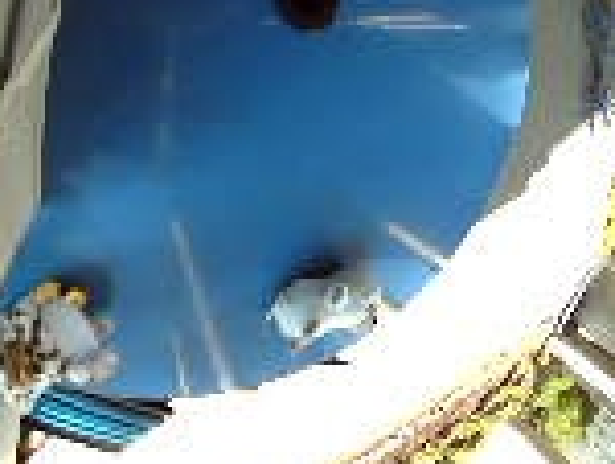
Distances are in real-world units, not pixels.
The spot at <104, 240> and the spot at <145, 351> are 16.5cm apart.
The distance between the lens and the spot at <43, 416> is 35.1cm.
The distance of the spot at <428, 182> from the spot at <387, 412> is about 382.3cm.
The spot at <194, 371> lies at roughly 39.9cm from the camera.
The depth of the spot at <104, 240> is 25.1cm.
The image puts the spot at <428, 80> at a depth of 37.4cm.
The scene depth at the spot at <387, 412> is 348.5cm.
